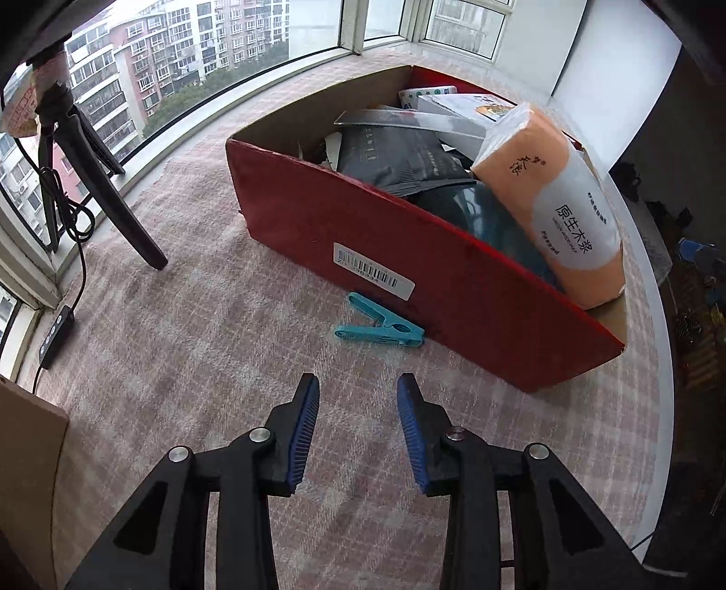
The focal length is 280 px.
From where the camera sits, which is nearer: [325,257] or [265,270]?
[325,257]

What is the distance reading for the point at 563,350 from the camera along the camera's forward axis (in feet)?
0.37

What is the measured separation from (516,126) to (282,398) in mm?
191

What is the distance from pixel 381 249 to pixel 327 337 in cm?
7.2

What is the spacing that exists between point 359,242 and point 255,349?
0.10 metres

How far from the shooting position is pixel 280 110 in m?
0.15

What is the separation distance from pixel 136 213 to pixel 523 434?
408mm

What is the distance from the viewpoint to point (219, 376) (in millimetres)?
159

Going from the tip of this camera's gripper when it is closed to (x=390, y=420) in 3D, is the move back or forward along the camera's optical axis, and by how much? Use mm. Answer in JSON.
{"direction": "forward", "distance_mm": 26}

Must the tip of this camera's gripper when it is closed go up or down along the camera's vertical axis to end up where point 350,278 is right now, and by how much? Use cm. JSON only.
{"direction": "up", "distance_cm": 5.4}

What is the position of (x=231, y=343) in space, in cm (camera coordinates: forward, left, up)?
(17.0, 8.4, -2.3)

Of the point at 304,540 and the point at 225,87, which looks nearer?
the point at 304,540

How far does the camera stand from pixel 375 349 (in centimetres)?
17.7

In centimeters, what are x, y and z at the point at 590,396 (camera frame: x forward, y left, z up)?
(17.1, -20.3, -7.7)

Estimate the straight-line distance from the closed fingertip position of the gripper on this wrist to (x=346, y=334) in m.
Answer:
0.05

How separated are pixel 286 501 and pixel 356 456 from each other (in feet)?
0.17

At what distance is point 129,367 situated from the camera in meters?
0.15

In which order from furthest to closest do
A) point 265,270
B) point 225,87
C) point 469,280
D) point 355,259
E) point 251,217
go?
point 225,87 > point 265,270 > point 251,217 > point 355,259 > point 469,280

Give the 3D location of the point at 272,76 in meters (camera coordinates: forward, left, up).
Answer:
(0.378, 0.164, 0.446)

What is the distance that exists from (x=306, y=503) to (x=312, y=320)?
0.384 feet

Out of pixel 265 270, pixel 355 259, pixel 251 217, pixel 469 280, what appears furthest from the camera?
pixel 265 270

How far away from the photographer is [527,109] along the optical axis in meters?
0.10

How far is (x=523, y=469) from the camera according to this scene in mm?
61

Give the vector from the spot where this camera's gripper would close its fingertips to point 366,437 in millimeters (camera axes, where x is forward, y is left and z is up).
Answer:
(20, -5, -40)

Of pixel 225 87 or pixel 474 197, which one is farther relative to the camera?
pixel 225 87

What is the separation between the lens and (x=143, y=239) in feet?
0.54

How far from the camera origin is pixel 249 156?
12.3cm
